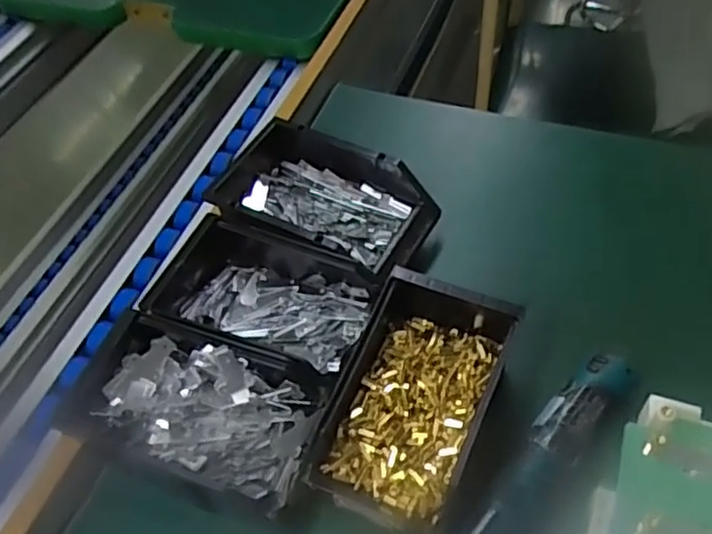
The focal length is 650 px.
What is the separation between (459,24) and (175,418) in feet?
3.35

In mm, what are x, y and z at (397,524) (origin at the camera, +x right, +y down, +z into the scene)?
(27, 169, 426)

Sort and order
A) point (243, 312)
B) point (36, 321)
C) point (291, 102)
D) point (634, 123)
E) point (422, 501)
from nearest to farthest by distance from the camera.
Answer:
point (422, 501) → point (243, 312) → point (291, 102) → point (36, 321) → point (634, 123)

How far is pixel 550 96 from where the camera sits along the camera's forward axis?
208.7cm

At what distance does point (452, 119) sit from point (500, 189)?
0.10m

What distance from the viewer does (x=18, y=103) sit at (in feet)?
2.88

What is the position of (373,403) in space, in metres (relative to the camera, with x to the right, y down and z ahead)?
(0.013, 0.100, 0.478)

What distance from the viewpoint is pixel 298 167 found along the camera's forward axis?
63.6 cm

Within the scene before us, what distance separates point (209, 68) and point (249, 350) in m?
0.97

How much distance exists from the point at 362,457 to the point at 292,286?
0.17m

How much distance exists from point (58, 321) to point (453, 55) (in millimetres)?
871

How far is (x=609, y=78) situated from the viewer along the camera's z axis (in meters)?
2.00

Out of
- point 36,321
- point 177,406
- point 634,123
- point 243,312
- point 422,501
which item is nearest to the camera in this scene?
point 422,501

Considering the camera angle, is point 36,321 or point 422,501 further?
point 36,321

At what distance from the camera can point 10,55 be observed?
85.0cm

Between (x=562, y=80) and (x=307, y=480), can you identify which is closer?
(x=307, y=480)

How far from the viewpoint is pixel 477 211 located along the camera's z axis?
0.72 metres

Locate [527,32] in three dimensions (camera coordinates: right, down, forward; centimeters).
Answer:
(54.7, -74.6, 206.6)

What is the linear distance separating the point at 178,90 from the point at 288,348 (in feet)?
3.03

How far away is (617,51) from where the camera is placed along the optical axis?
1.96 metres

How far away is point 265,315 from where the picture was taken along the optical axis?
0.54 m

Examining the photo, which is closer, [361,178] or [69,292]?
[361,178]

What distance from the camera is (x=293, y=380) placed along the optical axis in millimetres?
481
